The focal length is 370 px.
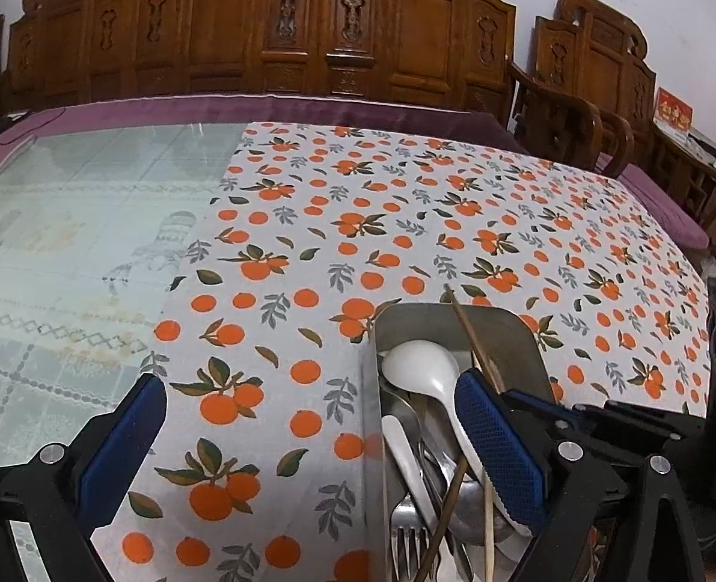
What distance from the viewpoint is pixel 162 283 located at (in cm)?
31.0

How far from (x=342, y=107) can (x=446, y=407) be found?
1.019 m

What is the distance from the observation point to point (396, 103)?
115.6 cm

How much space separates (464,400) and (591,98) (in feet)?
5.334

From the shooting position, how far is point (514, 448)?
81mm

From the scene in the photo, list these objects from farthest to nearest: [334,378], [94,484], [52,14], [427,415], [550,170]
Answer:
[52,14], [550,170], [334,378], [427,415], [94,484]

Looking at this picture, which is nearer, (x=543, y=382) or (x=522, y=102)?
(x=543, y=382)

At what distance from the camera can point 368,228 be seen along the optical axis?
405mm

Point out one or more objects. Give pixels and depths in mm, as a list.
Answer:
- carved wooden bench [263, 20]: 973 mm
- white spoon [422, 365]: 247 mm
- metal tray [517, 332]: 264 mm

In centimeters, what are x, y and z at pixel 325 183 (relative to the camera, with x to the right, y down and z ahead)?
(-4.1, -14.0, 46.6)

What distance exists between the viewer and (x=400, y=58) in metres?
1.080

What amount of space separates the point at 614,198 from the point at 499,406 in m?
0.760

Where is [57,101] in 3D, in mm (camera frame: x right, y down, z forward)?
(-1207, -773, 986)

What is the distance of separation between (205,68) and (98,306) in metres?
1.129

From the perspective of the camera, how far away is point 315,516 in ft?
0.639

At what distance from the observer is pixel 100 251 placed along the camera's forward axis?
1.074ft

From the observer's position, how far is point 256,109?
0.950 meters
